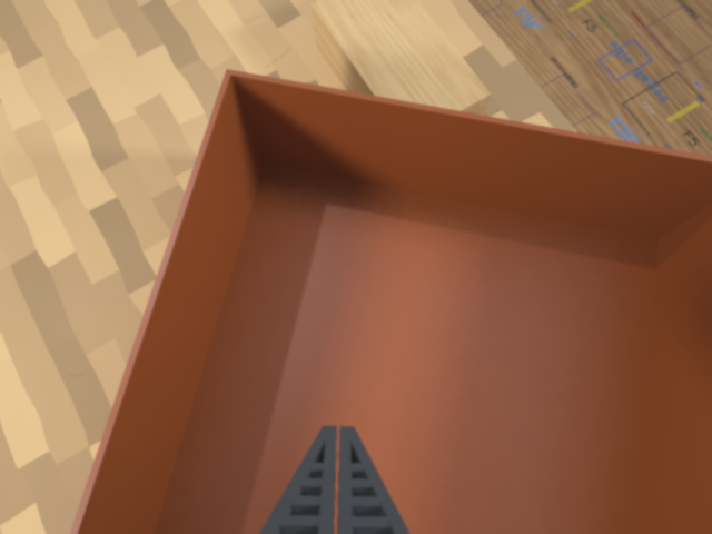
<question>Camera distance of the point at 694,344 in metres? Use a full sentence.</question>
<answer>In camera coordinates, the point at 694,344 has a depth of 0.251 m.</answer>
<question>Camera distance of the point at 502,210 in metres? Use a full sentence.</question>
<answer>In camera coordinates, the point at 502,210 has a depth of 0.317 m.</answer>
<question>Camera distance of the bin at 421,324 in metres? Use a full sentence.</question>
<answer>In camera coordinates, the bin at 421,324 has a depth of 0.300 m.</answer>
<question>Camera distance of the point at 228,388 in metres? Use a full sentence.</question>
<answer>In camera coordinates, the point at 228,388 has a depth of 0.292 m.</answer>
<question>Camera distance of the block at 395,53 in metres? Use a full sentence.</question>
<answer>In camera coordinates, the block at 395,53 has a depth of 0.309 m.</answer>
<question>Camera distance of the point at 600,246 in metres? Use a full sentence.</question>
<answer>In camera coordinates, the point at 600,246 has a depth of 0.310 m.</answer>
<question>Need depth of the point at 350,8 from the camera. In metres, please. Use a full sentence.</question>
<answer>The camera sees the point at 350,8 at a depth of 0.319 m.</answer>
